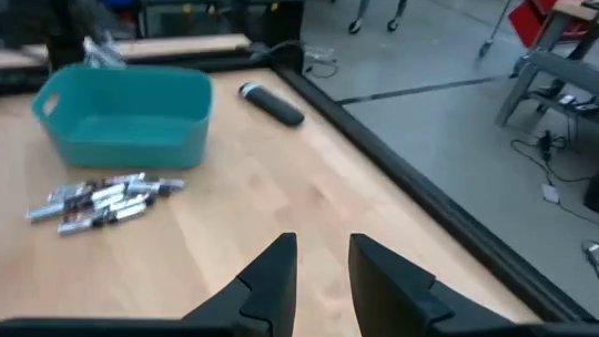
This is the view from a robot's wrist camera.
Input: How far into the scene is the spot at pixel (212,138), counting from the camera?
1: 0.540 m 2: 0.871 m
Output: 1
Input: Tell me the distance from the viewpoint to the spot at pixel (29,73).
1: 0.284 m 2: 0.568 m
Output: 2
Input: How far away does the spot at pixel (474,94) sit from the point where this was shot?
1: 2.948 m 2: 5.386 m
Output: 1
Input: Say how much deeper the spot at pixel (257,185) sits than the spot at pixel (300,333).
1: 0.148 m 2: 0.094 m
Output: 1
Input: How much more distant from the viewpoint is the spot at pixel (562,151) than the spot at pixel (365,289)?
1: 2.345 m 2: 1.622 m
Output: 1
